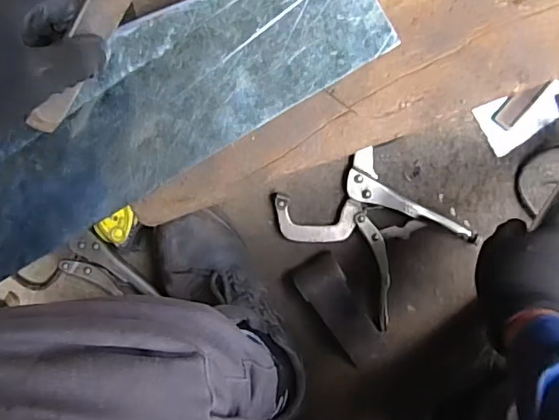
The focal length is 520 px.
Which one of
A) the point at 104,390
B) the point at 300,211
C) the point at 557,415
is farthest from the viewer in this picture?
the point at 300,211

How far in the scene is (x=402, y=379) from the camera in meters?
0.684

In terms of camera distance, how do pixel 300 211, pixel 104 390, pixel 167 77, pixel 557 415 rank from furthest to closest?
pixel 300 211, pixel 167 77, pixel 557 415, pixel 104 390

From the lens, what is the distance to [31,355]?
9.49 inches

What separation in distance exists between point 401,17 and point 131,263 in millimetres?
473

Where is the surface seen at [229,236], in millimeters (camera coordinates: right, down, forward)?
(-62, 32, 643)

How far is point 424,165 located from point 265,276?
0.830ft

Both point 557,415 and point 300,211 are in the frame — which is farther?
point 300,211

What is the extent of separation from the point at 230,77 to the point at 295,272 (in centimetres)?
34.4

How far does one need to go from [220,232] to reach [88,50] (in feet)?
1.045

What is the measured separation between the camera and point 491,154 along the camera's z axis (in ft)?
2.161

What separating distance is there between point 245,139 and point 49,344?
20.1cm

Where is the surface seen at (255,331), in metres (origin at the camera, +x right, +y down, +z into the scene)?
(-0.025, 0.127, 0.550)

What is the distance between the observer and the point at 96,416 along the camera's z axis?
241mm

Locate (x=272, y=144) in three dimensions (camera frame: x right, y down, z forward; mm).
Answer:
(-5, -49, 392)

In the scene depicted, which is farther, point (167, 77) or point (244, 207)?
point (244, 207)

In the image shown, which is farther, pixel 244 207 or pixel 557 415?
pixel 244 207

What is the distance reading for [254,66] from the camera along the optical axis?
382mm

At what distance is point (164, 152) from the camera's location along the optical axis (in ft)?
1.285

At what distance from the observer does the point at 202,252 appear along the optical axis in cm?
61.7

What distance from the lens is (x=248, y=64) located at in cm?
38.2

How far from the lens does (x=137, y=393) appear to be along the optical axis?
262mm

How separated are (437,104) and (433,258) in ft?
1.093
